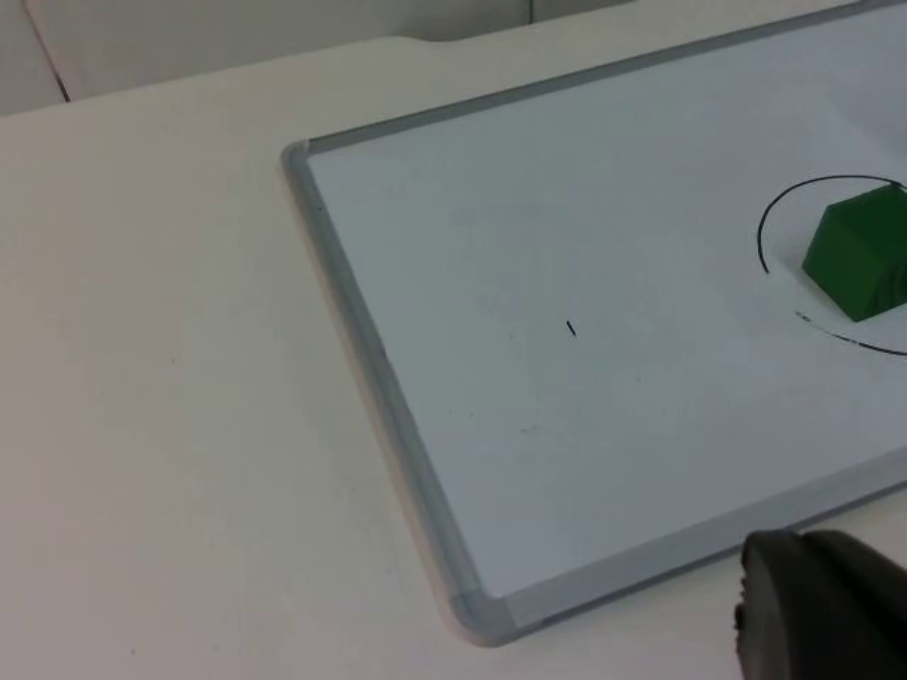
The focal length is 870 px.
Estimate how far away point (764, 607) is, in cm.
10.7
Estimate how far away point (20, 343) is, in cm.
51.7
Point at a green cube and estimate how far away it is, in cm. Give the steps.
Pixel: (863, 254)
Endpoints: (854, 197), (854, 320)
Span in the image = 320 − 197 = 123 px
Actual span ≈ 6.9 cm
Distance = focal length × actual span ÷ span in the image = 870 × 6.9 ÷ 123 = 48.8 cm
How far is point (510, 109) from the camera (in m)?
0.650
